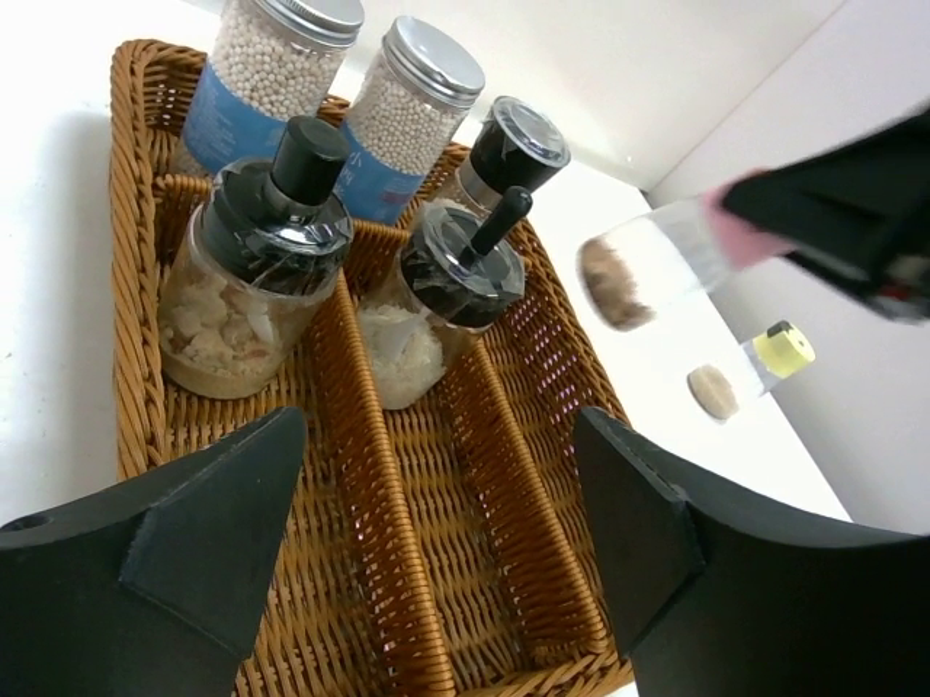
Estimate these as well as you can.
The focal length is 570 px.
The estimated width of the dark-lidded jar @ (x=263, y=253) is 6.1 centimeters.
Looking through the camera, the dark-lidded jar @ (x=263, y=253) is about 21.3 centimeters away.
